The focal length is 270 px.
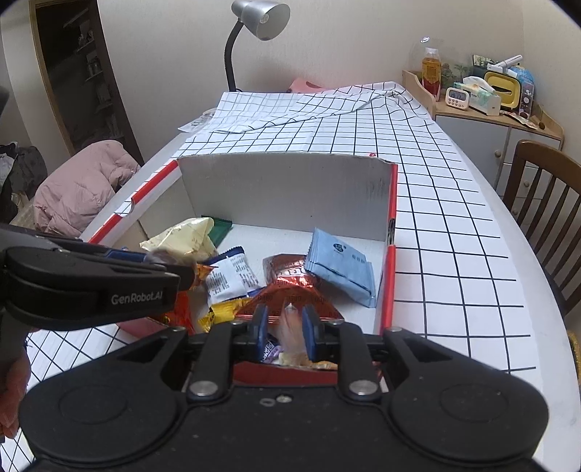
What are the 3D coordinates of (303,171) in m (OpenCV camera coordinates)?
(0.019, -0.085, 0.296)

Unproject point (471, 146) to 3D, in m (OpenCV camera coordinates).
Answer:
(0.587, -0.319, 0.664)

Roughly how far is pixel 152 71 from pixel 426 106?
111.3cm

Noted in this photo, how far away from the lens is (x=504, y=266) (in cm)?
26.0

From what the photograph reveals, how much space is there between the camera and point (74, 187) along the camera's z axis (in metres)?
0.818

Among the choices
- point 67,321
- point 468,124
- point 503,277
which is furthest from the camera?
point 468,124

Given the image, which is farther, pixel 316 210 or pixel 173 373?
pixel 316 210

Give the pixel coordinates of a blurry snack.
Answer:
(292, 332)

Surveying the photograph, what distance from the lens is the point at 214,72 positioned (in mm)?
919

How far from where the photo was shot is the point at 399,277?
11.09 inches

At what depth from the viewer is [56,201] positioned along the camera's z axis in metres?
0.802

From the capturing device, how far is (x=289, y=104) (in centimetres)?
79.0

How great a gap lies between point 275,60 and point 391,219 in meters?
0.999

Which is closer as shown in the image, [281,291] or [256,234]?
[281,291]

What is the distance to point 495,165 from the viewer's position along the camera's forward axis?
0.683 meters

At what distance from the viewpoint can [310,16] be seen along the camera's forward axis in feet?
2.402

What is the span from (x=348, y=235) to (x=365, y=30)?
35.89 inches

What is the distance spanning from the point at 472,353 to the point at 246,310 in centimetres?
21.9
